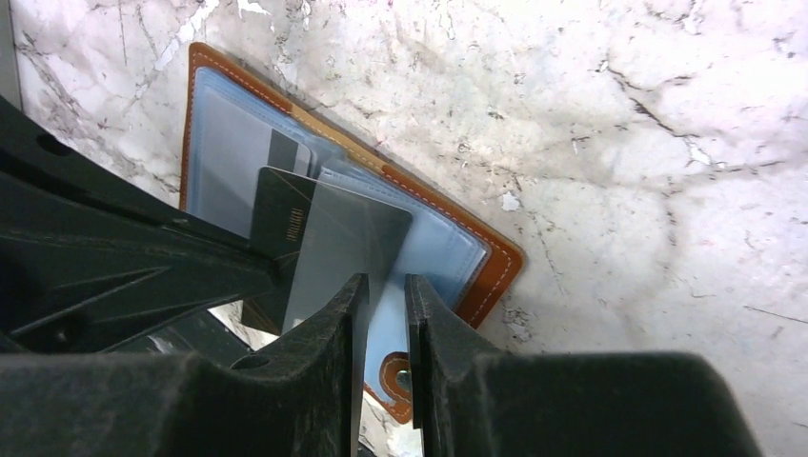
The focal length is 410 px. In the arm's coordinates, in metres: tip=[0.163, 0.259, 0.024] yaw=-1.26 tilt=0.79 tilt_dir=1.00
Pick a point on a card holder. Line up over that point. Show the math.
Card holder: at (470, 273)
Spot straight below the gripper: (396, 277)
Error right in the picture ≈ 0.028 m
Error up in the picture ≈ 0.006 m
Picture right, in the arm's axes = (cos(yaw), sin(yaw)) = (cos(-1.26), sin(-1.26)) = (0.306, -0.952)
Picture up, in the arm's axes = (-sin(yaw), cos(yaw)) = (0.952, 0.306)
Move = error right × picture right + error up × picture up = 0.028 × (0.306, -0.952) + 0.006 × (0.952, 0.306) = (0.014, -0.025) m
Goal = tip + move = (0.163, 0.259) + (0.014, -0.025) = (0.177, 0.234) m
Distance to move = √(0.014² + (-0.025)²) = 0.029 m
Lined up before moving (within 0.02 m)? 0.029 ≥ 0.02, so no
